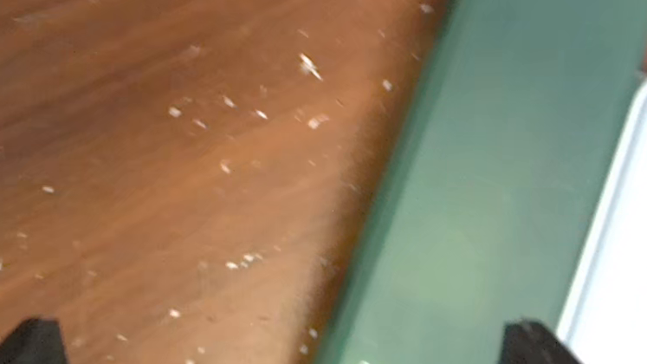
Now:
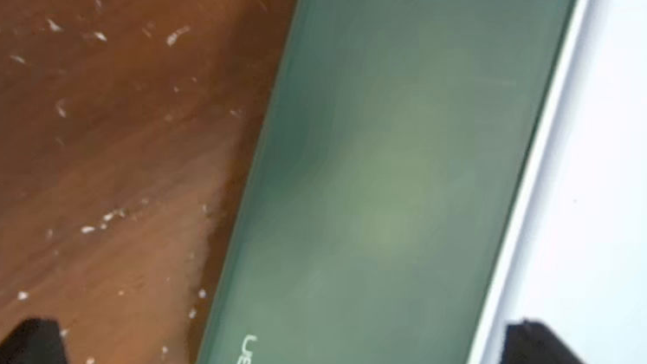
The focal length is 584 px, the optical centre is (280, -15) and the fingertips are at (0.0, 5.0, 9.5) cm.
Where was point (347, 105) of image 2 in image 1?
[446, 194]
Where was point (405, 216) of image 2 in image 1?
[487, 281]
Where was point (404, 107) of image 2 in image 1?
[490, 199]
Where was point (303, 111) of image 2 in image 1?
[411, 195]
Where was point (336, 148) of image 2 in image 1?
[436, 226]
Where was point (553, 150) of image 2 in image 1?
[602, 245]
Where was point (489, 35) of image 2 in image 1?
[555, 152]
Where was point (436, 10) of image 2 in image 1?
[520, 128]
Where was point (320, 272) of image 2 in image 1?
[419, 322]
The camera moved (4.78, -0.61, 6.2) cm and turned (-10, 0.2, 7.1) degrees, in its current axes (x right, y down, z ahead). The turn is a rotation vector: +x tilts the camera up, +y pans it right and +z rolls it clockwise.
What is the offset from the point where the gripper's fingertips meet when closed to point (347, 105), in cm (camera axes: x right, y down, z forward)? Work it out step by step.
In image 1: (446, 194)
Lens distortion: small
Without the rotation = (446, 194) rotated by (10, -0.2, -7.1) degrees = (454, 64)
Parallax in x = 454 − 347 = 107 px
Pixels from centre = 454 − 280 = 174 px
Depth = (focal length × move right − pixels from centre × move ahead) ÷ parallax = (584 × 4.78 − 174 × 6.2) ÷ 107 = (2791.52 − 1078.8) ÷ 107 = 1712.72 ÷ 107 = 16.0 cm
Right of the camera ≈ 1.8 cm
Down from the camera ≈ 3.1 cm
Offset = (right, down, depth) − fingertips = (1.8, 3.1, 16.0) − (0.0, 5.0, 9.5) = (1.8, -1.9, 6.5) cm
Between the fingers? no
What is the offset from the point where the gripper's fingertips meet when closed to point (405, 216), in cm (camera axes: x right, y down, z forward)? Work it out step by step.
In image 1: (487, 281)
Lens distortion: small
Without the rotation = (487, 281) rotated by (10, -0.2, -7.1) degrees = (498, 137)
Parallax in x = 498 − 405 = 93 px
Pixels from centre = 498 − 280 = 218 px
Depth = (focal length × move right − pixels from centre × move ahead) ÷ parallax = (584 × 4.78 − 218 × 6.2) ÷ 93 = (2791.52 − 1351.6) ÷ 93 = 1439.92 ÷ 93 = 15.5 cm
Right of the camera ≈ 3.3 cm
Down from the camera ≈ 5.7 cm
Offset = (right, down, depth) − fingertips = (3.3, 5.7, 15.5) − (0.0, 5.0, 9.5) = (3.3, 0.7, 6.0) cm
Between the fingers? no
